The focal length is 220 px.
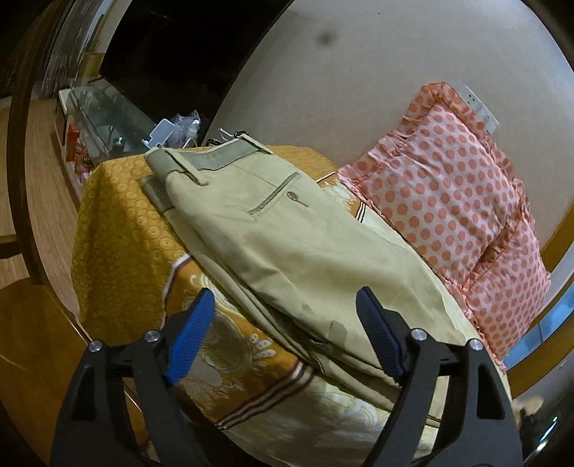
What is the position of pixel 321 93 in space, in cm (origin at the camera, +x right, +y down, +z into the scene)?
(11.3, -44.8, 58.4)

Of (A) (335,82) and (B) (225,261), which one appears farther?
(A) (335,82)

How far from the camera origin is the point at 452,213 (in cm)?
44.7

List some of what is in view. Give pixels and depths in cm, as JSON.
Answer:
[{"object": "bed", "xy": [118, 216], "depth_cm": 13.1}, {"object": "pants", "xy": [287, 248], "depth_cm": 14.5}]

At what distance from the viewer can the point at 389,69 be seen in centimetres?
47.3

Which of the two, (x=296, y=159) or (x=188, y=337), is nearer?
(x=188, y=337)

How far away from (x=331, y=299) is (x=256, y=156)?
0.177 m

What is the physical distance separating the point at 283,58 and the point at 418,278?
0.759 m

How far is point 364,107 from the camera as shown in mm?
553

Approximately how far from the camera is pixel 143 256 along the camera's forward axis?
0.129 meters

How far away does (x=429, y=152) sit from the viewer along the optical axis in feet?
1.468

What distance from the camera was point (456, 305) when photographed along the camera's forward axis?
1.377ft

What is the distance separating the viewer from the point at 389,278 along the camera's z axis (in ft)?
0.648

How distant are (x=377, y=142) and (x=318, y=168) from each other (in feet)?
0.747

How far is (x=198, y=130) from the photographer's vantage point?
1.910 feet

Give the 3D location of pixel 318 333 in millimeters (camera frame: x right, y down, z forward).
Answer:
(19, 56, 116)

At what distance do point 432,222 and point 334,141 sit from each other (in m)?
0.374

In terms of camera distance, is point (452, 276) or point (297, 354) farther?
point (452, 276)
